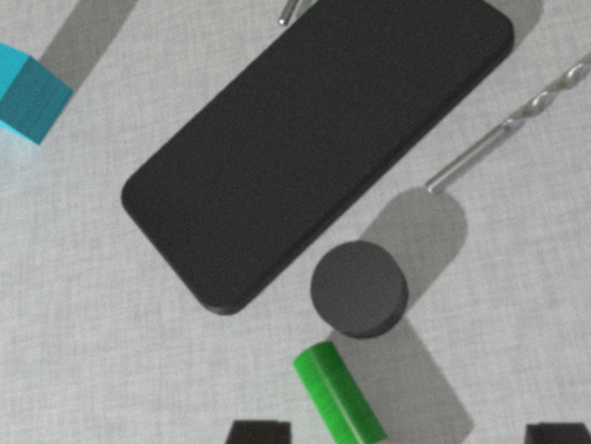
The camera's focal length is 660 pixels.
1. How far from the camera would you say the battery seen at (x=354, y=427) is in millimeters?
About 185 millimeters
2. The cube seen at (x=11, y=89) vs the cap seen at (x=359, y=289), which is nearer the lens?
The cap
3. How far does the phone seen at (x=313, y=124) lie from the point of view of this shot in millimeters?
About 229 millimeters
